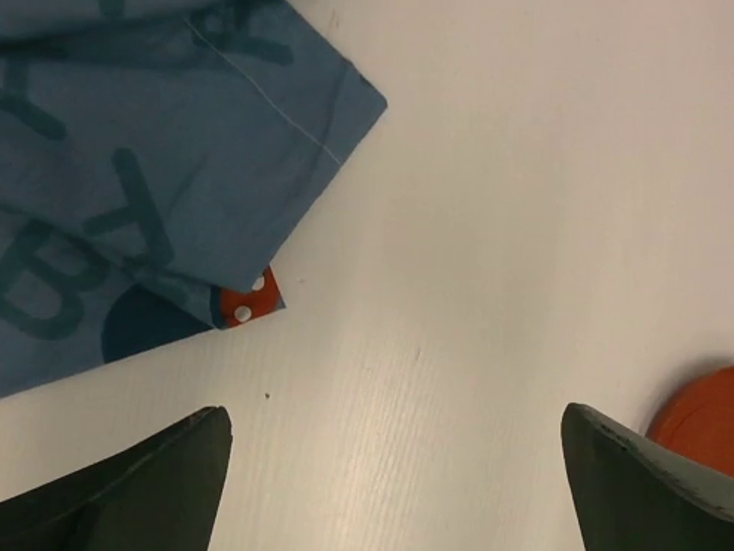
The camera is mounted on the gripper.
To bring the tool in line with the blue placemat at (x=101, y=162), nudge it left.
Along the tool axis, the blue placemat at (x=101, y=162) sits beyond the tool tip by 142 millimetres.
